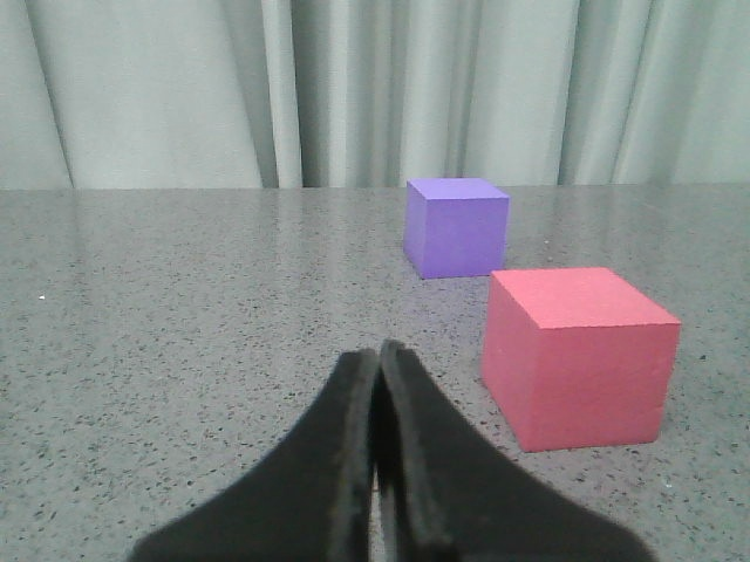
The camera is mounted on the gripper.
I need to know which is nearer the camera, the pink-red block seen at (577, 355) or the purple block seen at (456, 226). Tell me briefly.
It looks like the pink-red block is nearer.
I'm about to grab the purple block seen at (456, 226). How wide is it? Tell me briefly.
Probably around 7.9 centimetres.
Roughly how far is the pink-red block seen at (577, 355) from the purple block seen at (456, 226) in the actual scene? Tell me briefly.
About 18.4 centimetres, straight-line.
